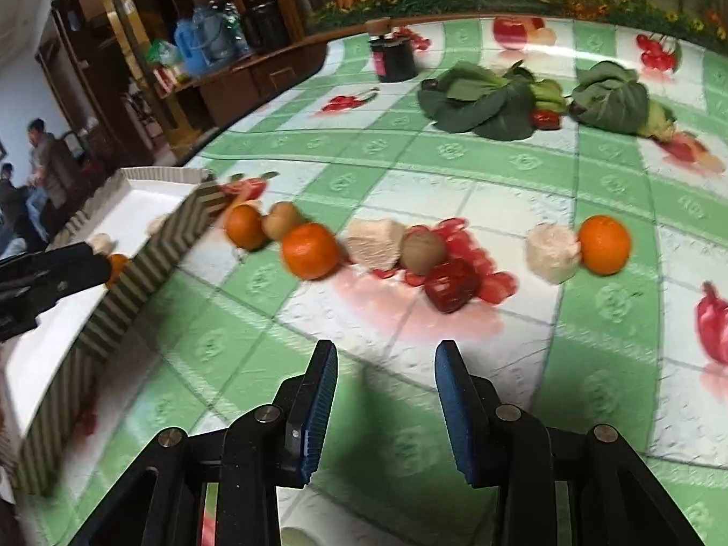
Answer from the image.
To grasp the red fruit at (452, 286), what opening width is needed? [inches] ~1 inch
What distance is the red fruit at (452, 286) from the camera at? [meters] ~0.15 meters
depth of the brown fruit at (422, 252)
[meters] ~0.16 meters
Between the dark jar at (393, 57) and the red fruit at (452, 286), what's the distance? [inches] ~14 inches
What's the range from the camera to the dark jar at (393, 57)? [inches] ~14 inches
